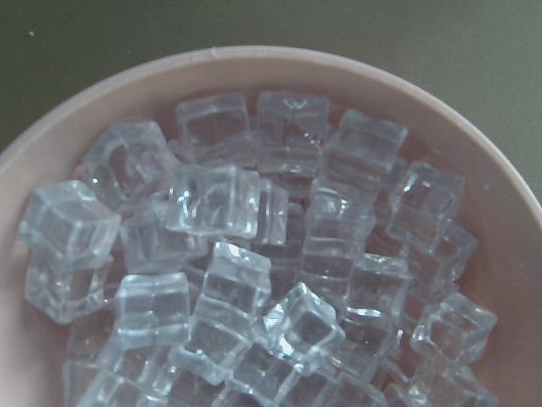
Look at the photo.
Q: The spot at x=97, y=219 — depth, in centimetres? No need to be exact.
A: 15 cm
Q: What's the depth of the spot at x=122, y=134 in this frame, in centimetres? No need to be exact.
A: 16 cm
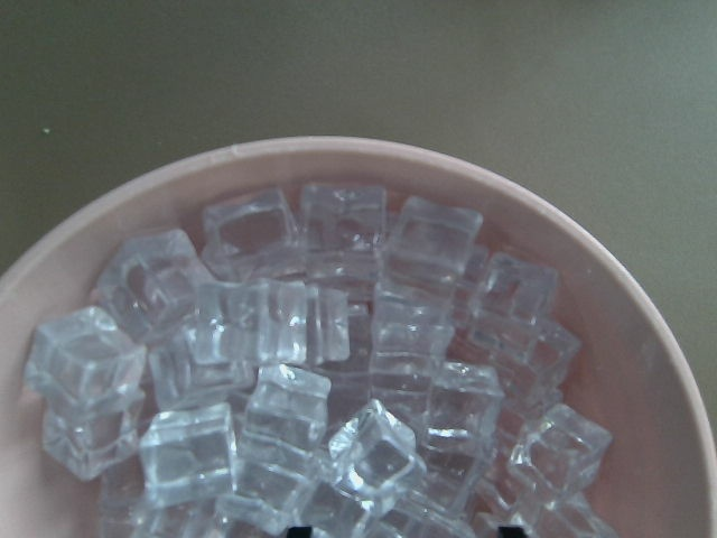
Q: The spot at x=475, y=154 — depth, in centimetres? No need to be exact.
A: 23 cm
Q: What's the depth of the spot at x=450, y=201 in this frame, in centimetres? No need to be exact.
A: 14 cm
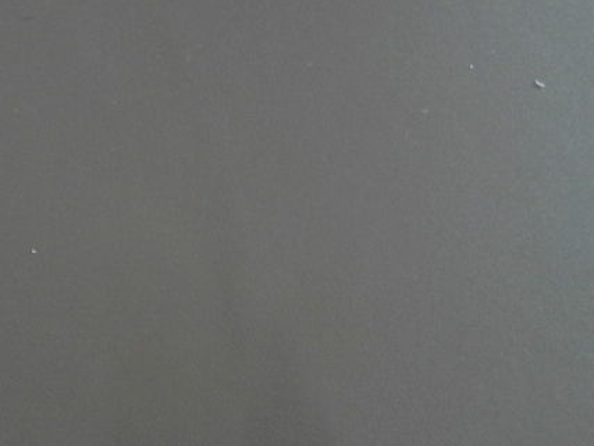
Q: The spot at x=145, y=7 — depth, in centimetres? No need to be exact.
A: 21 cm
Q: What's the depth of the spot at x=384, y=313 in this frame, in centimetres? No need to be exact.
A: 20 cm
